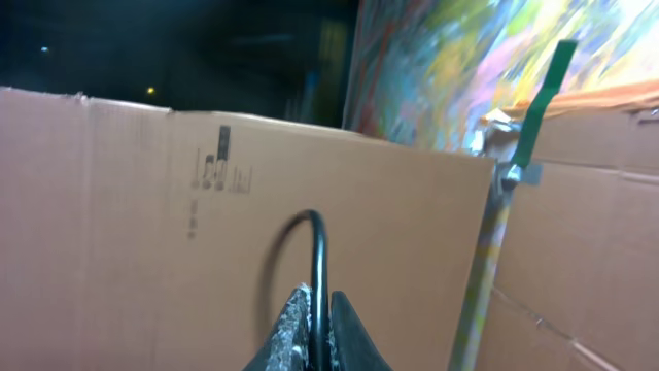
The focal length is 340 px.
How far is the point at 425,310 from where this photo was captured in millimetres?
760

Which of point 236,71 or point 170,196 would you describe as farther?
point 236,71

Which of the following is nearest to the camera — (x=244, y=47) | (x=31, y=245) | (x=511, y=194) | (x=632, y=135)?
(x=632, y=135)

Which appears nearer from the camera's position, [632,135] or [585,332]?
[632,135]

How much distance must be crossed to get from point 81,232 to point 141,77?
1890 millimetres

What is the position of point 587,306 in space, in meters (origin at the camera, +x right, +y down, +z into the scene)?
(0.444, 0.208, 0.562)

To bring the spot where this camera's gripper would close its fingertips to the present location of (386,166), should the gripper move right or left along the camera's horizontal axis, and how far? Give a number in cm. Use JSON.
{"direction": "right", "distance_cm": 11.6}

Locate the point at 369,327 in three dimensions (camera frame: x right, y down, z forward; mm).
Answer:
(95, 318, 740)

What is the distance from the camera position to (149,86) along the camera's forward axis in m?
2.136

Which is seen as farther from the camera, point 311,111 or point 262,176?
point 311,111

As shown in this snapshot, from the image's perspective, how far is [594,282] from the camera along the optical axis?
0.553m

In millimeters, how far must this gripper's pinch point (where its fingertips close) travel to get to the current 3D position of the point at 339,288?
630

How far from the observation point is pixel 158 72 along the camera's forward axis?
212.7 cm

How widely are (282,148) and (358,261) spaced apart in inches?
11.09

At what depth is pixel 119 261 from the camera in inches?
23.46

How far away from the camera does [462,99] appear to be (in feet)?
3.069

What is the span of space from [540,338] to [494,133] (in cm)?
44.3

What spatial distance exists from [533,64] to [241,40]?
1.878m

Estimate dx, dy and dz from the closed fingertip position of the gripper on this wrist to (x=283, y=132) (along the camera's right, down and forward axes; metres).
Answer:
(-0.075, -0.125, 0.489)

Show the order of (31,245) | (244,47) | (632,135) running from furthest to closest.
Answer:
(244,47), (31,245), (632,135)

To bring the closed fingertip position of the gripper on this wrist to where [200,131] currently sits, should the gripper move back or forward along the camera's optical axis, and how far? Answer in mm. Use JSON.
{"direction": "forward", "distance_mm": 461}

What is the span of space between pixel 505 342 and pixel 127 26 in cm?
249.2

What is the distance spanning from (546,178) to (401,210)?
0.941 ft

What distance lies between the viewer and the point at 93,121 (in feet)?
1.701

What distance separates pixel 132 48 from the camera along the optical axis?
82.09 inches

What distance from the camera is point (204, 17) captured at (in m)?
2.100

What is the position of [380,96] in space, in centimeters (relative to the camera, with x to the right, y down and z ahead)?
(25.1, -40.7, 155.3)
